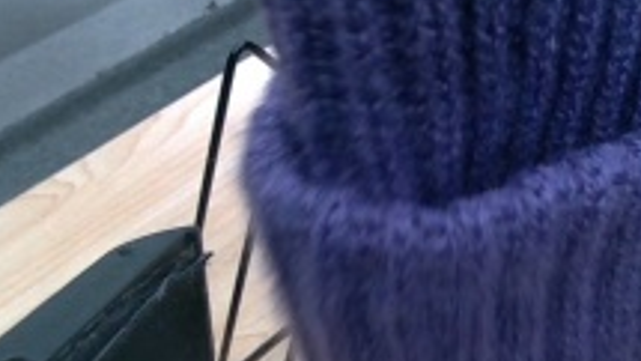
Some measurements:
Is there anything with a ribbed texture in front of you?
Yes, there is a ribbed item on the right side of the view.
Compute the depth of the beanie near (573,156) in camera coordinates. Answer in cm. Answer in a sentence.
That's 8.5 cm.
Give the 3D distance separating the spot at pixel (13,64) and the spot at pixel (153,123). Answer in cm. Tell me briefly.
Best guess: 117.4 cm.
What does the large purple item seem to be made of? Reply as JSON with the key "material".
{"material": "knitted yarn"}
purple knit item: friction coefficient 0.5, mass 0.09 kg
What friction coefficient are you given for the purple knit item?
A friction coefficient of 0.5.
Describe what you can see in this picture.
A blurry purple ribbed knit item fills the right side, with thin black wire or rod and a dark object beside it, over a light wood-grain surface and a grey area behind.
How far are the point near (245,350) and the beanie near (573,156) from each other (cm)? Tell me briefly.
About 28.4 cm.
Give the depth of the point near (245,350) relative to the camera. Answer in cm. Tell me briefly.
34.4 cm.
